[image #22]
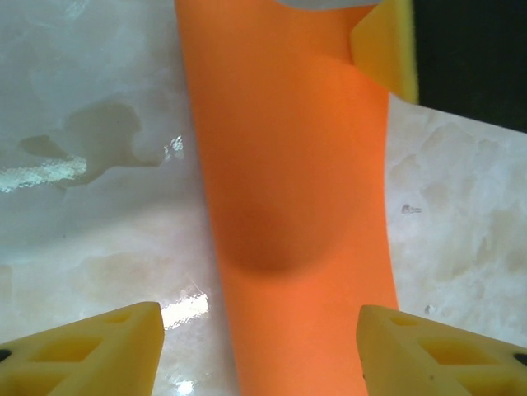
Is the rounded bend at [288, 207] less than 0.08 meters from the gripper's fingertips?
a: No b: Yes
b: Yes
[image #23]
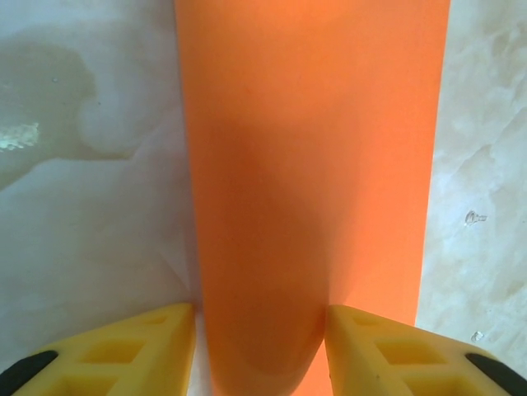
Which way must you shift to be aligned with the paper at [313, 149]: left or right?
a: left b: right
b: right
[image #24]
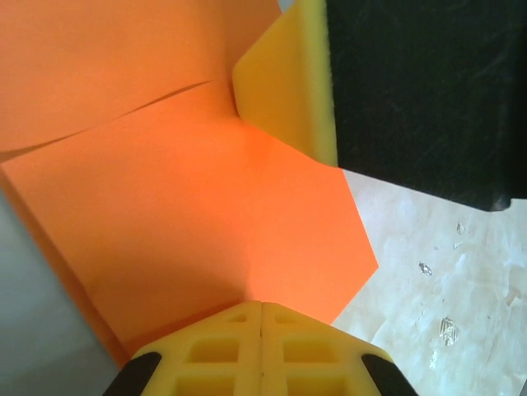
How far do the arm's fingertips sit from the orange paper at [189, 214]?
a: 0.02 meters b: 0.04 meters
b: 0.04 meters
